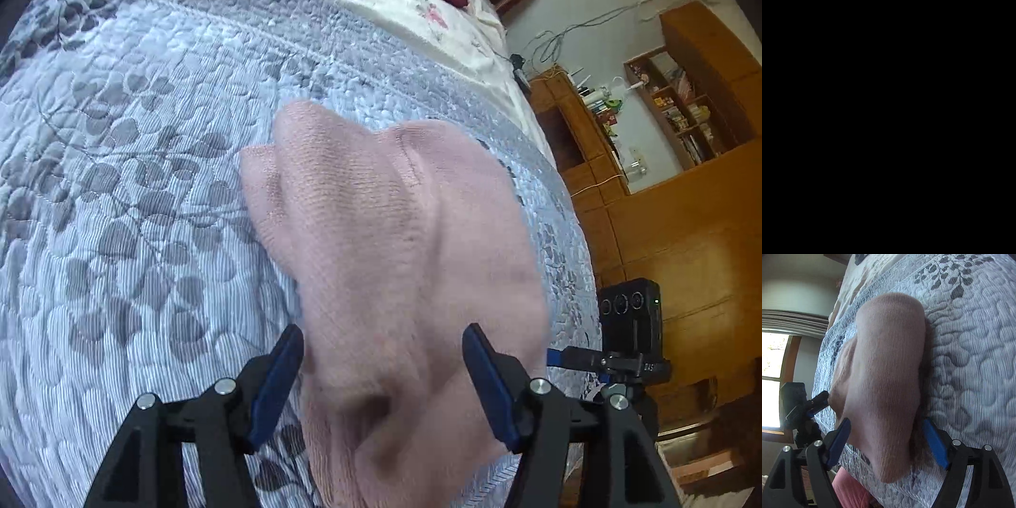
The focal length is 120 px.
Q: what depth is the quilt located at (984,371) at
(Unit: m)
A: 0.081
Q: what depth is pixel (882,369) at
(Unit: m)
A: 0.110
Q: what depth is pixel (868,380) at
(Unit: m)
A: 0.114
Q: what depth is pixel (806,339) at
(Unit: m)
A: 1.230
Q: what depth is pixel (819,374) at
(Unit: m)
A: 0.784
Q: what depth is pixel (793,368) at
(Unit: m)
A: 1.158
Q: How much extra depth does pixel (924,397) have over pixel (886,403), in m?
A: 0.026
